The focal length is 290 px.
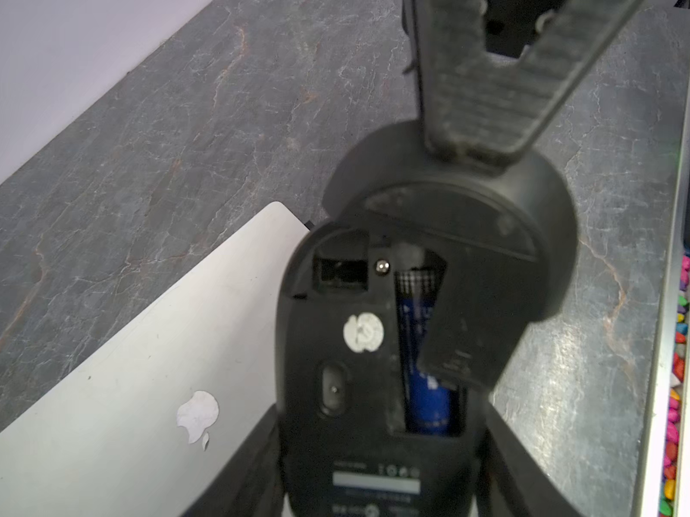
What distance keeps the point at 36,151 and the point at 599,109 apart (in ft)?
2.317

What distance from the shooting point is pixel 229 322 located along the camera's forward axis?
0.268 metres

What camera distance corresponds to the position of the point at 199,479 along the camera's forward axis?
0.720 feet

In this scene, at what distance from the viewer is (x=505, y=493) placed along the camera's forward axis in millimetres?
57

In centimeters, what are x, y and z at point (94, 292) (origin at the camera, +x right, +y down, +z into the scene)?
(-24.5, 3.1, 31.3)

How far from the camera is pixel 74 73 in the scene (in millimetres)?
451

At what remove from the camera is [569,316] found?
0.705 feet

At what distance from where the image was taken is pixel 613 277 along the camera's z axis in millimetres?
219

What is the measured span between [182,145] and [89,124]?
0.534 feet

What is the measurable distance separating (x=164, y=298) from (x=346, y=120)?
26.0 cm

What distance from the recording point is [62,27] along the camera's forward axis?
425 millimetres

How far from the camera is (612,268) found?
0.730ft

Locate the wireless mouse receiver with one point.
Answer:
(342, 273)

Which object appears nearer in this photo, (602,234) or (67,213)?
(602,234)

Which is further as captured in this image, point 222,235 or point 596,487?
point 222,235

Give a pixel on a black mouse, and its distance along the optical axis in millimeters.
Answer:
(349,358), 70 millimeters

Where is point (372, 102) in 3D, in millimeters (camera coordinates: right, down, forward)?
(36, -180, 354)

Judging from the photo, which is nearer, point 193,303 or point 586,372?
point 586,372

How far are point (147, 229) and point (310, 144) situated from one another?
19.6 centimetres
